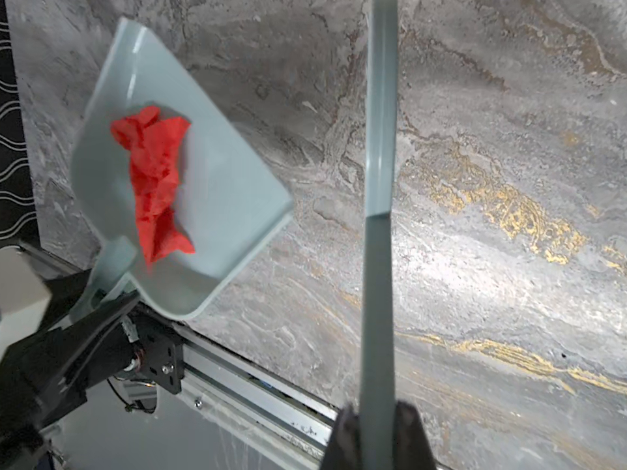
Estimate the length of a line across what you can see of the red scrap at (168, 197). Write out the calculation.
Real size ≈ 8.3 cm
Edges: (145, 107), (182, 251)
Size in pixels = √((182 − 145)² + (251 − 107)²) = 149 px
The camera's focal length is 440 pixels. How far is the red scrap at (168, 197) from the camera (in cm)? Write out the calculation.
Depth = focal length × real size / size in pixels = 440 × 8.3 / 149 = 24.5 cm
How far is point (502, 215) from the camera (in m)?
0.273
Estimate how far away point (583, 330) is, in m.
0.259
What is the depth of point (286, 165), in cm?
36.3
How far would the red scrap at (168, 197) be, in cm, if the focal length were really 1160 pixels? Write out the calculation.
Depth = focal length × real size / size in pixels = 1160 × 8.3 / 149 = 64.6 cm
